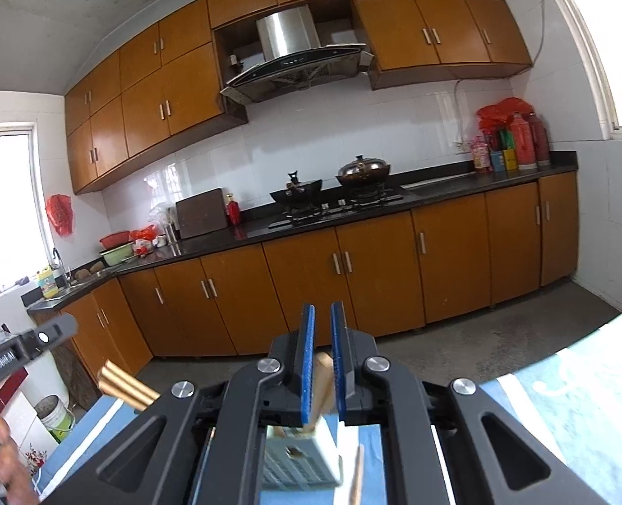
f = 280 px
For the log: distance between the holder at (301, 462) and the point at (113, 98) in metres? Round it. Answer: Just about 2.3 m.
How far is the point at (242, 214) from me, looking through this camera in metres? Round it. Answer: About 1.9 m.
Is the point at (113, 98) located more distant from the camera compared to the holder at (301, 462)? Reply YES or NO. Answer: YES.
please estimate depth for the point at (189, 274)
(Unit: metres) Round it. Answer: Around 1.5 m.
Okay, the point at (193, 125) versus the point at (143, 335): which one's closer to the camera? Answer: It looks like the point at (193, 125) is nearer.
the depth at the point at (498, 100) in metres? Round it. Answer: Approximately 1.5 m.
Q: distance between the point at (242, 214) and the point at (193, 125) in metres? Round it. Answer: My estimate is 0.7 m.
